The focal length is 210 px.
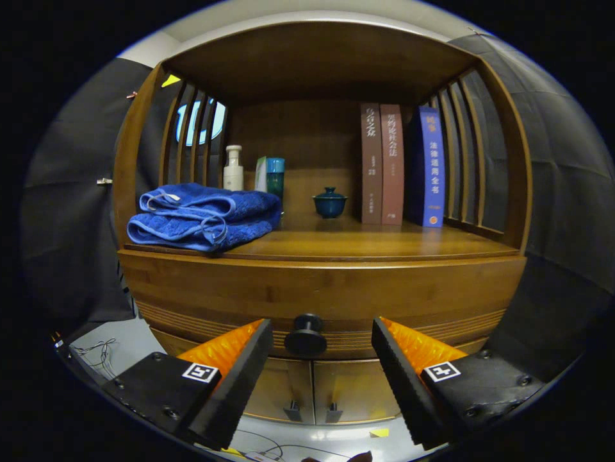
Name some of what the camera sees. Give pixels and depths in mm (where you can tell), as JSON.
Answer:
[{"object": "white pump bottle", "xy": [234, 168], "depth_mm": 409}, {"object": "tabletop", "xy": [371, 244], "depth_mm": 224}, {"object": "dark round drawer knob", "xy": [305, 334]}, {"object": "small lidded teal bowl", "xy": [329, 203], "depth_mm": 402}, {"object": "wooden cabinet", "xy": [320, 289], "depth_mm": 171}, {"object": "teal cup", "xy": [275, 176], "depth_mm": 406}]

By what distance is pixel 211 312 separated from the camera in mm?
189

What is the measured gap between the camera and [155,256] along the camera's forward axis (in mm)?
187

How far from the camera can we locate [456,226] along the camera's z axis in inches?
12.45

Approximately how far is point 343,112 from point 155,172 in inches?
33.25

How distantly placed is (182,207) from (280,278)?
16.1 cm

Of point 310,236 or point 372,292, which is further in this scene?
point 310,236

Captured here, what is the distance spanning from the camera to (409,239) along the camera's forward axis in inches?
9.57

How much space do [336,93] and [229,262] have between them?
0.519m

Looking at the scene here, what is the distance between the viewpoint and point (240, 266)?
174 millimetres

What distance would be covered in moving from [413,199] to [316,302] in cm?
32.6

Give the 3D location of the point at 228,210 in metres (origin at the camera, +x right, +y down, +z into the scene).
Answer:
(-0.089, -0.026, 0.224)

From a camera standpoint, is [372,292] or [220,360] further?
[372,292]

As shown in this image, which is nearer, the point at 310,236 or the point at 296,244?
the point at 296,244

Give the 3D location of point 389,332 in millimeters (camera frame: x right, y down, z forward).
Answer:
(52, 74, 113)

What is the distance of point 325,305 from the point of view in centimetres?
17.3

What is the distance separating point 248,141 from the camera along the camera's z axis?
505 millimetres

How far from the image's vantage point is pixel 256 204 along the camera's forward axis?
0.852ft
